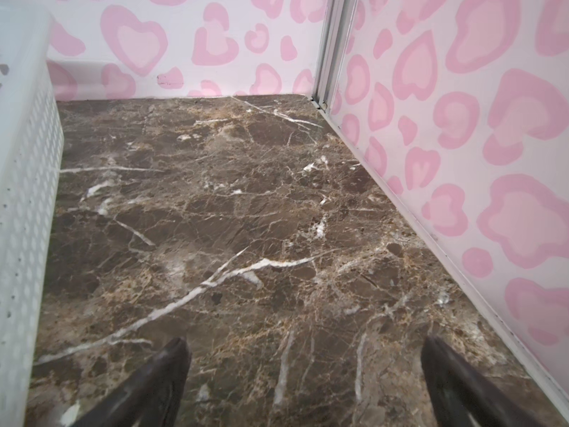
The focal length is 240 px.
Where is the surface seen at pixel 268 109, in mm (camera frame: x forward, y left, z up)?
(377, 23, 151)

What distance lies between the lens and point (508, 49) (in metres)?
0.206

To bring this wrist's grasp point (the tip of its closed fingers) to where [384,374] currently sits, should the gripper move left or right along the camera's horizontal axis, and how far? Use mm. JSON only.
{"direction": "right", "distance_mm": 64}

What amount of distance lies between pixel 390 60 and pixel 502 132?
178 mm

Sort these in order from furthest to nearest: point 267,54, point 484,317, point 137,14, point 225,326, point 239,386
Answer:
point 267,54
point 137,14
point 484,317
point 225,326
point 239,386

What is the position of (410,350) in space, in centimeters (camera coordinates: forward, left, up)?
(17.3, -9.6, -9.7)

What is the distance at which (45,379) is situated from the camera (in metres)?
0.150

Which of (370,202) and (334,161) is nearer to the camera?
(370,202)

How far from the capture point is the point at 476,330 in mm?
187

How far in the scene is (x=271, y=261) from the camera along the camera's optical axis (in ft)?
0.690

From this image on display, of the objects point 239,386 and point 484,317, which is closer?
point 239,386

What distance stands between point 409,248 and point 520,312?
5.41 inches

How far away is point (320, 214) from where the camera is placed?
9.86 inches

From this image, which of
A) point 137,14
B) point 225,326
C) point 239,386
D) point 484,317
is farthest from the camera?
point 137,14

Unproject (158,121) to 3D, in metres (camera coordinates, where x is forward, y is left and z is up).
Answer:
(0.324, 0.160, 0.111)

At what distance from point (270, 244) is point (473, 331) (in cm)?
18.5

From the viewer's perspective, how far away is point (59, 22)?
311 mm

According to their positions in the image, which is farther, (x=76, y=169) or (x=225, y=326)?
(x=76, y=169)

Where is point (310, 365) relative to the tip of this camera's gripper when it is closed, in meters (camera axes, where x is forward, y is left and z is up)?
(0.069, -0.011, -0.047)

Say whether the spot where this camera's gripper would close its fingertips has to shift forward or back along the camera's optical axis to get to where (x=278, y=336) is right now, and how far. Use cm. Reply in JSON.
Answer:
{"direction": "forward", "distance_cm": 7.9}

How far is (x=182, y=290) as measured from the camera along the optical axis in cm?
18.8

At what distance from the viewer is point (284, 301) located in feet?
0.620

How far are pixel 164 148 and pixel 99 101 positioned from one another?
0.433 ft

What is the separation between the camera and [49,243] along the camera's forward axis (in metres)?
0.204

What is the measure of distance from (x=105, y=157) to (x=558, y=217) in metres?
0.443

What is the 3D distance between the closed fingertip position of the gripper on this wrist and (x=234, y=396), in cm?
8.6

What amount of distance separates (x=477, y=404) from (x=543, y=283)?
25.1 cm
